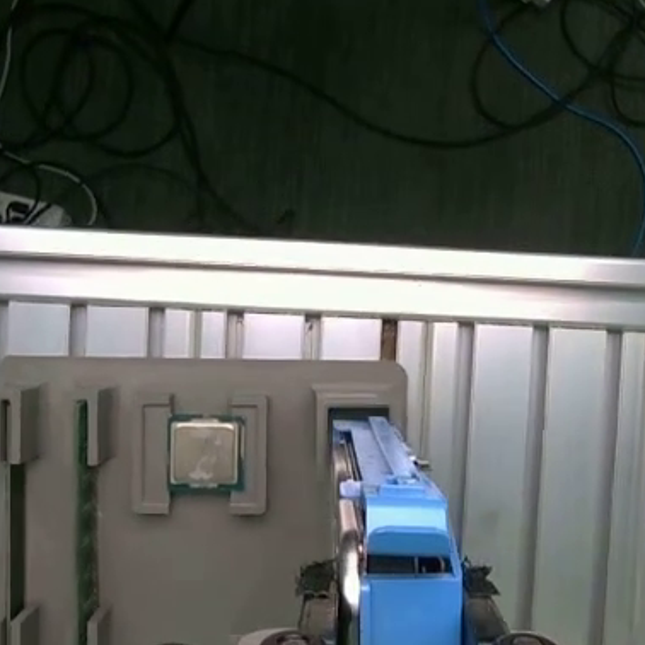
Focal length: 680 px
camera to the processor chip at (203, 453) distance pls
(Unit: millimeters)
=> Its depth is about 329 mm.
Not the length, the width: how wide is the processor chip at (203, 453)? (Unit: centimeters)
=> 3.7 cm or so.
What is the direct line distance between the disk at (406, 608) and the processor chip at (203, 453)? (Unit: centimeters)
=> My estimate is 21.3 cm.
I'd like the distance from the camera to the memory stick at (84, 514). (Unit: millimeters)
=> 322 mm or so.
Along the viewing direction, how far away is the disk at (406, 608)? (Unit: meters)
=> Estimated at 0.131 m.
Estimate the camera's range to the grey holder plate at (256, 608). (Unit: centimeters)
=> Looks like 34.4 cm.
